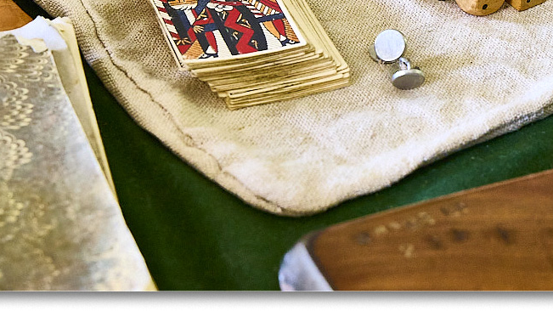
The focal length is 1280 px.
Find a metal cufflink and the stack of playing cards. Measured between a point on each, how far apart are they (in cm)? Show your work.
Metal cufflink: pixel (395, 54), depth ≈ 53.7 cm
Stack of playing cards: pixel (239, 24), depth ≈ 52.7 cm
Offset in the image plane ≈ 6.5 cm
Depth offset = 53.7 - 52.7 = 1.0 cm
Distance = √(offset in the image plane² + depth offset²) = √(6.5² + 1.0²) = 6.6 cm
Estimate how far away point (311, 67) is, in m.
0.524
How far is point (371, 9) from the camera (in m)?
0.569
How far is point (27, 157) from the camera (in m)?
0.461
